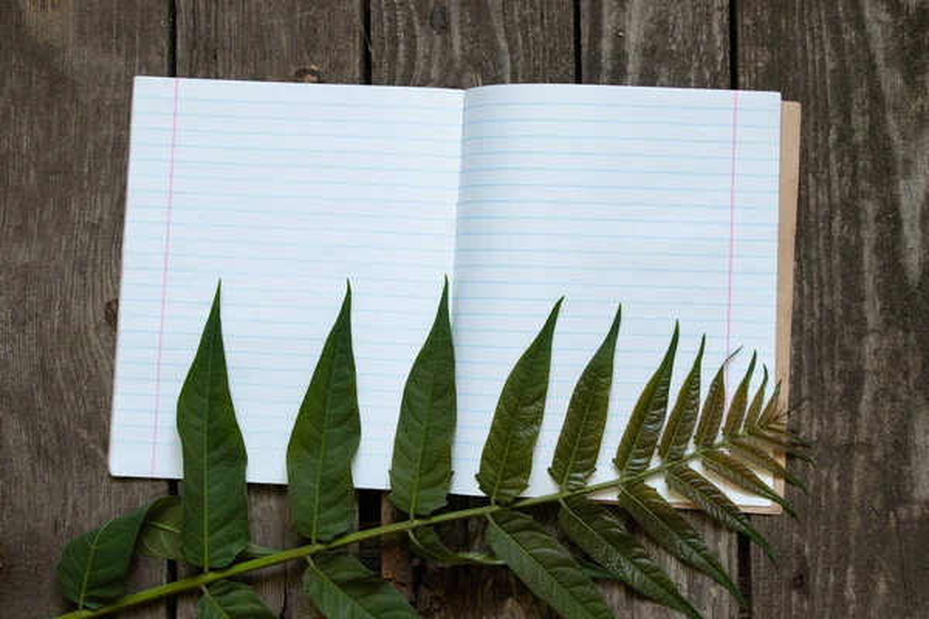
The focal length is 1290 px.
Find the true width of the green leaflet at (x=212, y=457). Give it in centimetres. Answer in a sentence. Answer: The width of the green leaflet at (x=212, y=457) is 3.0 cm.
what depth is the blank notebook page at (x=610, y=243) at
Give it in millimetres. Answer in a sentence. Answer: The range from the camera to the blank notebook page at (x=610, y=243) is 664 mm.
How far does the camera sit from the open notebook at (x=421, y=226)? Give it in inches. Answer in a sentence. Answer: In this image, the depth of the open notebook at (x=421, y=226) is roughly 26.4 in.
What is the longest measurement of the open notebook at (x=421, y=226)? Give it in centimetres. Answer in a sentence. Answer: In real life, the open notebook at (x=421, y=226) is about 34.1 cm long.
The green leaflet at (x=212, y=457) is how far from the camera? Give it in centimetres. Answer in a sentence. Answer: From the lens, the green leaflet at (x=212, y=457) is about 63.2 cm away.
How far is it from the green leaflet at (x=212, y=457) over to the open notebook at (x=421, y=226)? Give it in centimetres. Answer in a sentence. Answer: The straight-line distance between the green leaflet at (x=212, y=457) and the open notebook at (x=421, y=226) is 15.8 cm.
